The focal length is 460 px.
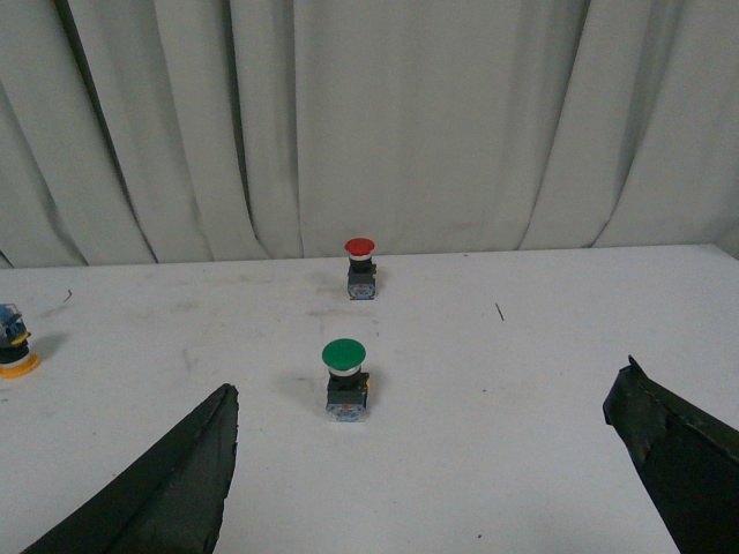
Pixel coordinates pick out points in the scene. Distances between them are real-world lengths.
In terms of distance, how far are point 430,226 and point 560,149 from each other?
0.20m

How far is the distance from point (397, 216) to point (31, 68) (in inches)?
18.99

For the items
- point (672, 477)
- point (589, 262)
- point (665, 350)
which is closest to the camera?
point (672, 477)

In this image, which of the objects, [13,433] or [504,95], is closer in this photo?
[13,433]

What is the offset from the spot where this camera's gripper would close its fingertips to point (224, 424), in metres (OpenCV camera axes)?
(-0.037, 0.006, -0.009)

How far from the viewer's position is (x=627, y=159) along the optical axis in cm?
63.3

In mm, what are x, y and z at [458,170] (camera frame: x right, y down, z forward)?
(120, -153, 624)

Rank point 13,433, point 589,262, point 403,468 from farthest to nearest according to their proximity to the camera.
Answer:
point 589,262, point 13,433, point 403,468

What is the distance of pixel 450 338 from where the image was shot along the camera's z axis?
533 mm

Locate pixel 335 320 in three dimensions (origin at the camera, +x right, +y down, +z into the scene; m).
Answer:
(-0.043, 0.047, 0.570)

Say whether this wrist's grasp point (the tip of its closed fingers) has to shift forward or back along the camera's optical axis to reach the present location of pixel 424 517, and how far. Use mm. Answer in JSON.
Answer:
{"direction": "forward", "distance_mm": 248}

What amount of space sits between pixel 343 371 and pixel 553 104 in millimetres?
449

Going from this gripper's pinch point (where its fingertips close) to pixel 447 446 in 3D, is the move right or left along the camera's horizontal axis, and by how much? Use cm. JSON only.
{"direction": "right", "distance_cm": 6.0}

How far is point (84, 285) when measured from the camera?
0.66 metres

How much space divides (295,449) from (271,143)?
0.38 metres

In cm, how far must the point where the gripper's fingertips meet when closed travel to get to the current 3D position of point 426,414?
35.3

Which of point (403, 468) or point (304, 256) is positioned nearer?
point (403, 468)

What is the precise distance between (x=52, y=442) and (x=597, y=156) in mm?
710

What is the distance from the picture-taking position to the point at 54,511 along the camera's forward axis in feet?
1.19

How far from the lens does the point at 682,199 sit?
66.3cm

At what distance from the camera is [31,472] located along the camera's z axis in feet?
1.29

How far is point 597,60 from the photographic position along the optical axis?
54.9 cm

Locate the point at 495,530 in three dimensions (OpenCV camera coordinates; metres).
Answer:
(0.093, 0.184, 0.338)

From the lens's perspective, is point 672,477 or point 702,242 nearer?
point 672,477

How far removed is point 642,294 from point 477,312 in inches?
8.90

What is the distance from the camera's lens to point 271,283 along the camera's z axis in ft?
2.14

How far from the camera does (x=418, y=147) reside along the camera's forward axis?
60.4 centimetres
